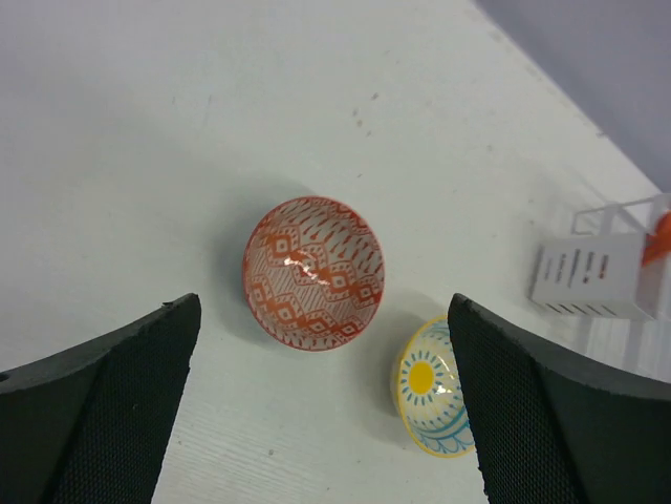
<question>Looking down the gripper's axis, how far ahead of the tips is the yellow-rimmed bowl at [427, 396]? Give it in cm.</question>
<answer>8.3</answer>
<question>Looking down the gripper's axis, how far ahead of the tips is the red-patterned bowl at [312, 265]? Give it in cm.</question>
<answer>15.0</answer>
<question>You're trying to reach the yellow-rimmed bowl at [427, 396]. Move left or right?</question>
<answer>right</answer>
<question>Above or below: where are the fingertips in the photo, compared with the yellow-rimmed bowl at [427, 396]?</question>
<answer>above</answer>
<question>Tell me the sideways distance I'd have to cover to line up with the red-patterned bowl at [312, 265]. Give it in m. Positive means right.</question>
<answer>-0.016</answer>
